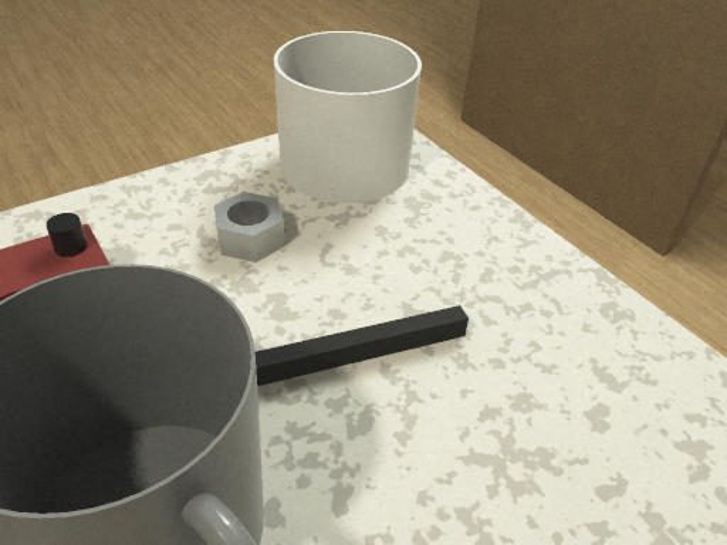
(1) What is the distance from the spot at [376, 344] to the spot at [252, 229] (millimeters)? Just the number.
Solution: 105
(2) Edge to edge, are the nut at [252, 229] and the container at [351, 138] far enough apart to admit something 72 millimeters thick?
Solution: no
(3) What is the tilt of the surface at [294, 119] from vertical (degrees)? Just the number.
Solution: 1
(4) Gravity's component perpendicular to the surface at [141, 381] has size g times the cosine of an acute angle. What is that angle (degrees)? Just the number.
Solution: 88
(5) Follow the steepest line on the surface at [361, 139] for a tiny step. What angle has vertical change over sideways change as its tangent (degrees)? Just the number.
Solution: 89
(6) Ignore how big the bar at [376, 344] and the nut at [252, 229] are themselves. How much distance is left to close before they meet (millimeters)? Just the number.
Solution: 79
